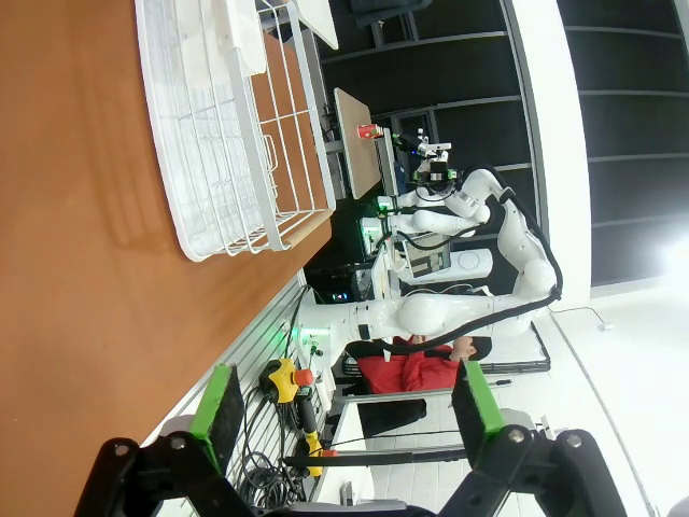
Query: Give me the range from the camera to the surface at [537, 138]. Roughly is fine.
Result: Somewhere near 3682 millimeters.
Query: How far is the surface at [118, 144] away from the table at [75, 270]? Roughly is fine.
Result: About 156 millimeters.
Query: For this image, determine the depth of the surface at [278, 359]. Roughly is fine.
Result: Around 853 millimeters.
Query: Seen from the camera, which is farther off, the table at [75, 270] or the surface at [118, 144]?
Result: The surface at [118, 144] is the farther one.
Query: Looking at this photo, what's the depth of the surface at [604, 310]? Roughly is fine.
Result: Looks like 3808 millimeters.
